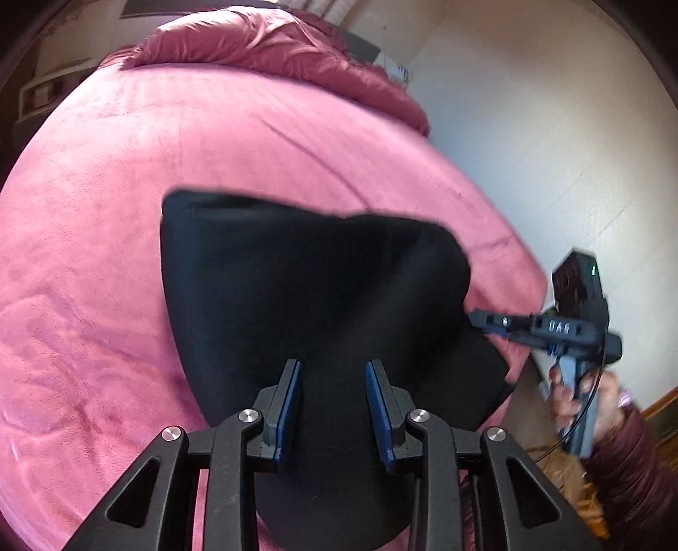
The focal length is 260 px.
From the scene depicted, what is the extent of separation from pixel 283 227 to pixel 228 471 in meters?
0.142

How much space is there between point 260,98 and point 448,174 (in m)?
0.757

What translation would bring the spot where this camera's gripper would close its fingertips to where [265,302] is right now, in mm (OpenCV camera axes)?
(-37, -31, 12)

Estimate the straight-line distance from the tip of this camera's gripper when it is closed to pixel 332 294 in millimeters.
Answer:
50

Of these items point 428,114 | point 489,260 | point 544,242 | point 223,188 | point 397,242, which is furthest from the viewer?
point 428,114

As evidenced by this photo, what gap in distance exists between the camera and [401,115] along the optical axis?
1.176 metres

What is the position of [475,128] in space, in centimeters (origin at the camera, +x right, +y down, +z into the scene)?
(112.0, -131.9, 151.0)

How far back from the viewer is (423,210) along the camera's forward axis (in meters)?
0.481

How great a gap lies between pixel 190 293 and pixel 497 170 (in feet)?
6.900

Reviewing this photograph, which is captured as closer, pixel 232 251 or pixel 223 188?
pixel 232 251

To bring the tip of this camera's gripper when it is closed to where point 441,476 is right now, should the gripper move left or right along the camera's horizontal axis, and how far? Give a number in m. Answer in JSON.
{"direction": "right", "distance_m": 0.027}

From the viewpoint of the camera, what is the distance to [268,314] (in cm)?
14.1

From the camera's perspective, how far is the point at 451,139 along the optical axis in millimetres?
1686

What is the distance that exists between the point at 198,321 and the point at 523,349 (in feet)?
1.797

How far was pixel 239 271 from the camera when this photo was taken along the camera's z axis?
142 millimetres

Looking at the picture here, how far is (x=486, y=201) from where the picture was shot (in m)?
1.016

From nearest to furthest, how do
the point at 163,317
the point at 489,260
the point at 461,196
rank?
the point at 163,317 → the point at 489,260 → the point at 461,196

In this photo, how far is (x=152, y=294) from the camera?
0.537ft

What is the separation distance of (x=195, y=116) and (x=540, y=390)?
7.537ft

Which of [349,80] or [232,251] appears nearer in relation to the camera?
[232,251]

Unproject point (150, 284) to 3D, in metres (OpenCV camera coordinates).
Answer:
(-0.141, -0.009, 0.166)

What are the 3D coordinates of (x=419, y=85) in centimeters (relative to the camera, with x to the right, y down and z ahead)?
(80.2, -195.4, 173.3)

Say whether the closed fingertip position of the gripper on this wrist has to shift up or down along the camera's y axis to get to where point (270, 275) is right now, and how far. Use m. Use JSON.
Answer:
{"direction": "up", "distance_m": 0.047}

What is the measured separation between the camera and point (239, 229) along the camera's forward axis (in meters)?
0.151

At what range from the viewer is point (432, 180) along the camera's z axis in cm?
66.9

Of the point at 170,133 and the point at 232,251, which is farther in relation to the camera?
the point at 170,133

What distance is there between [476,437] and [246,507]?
0.238ft
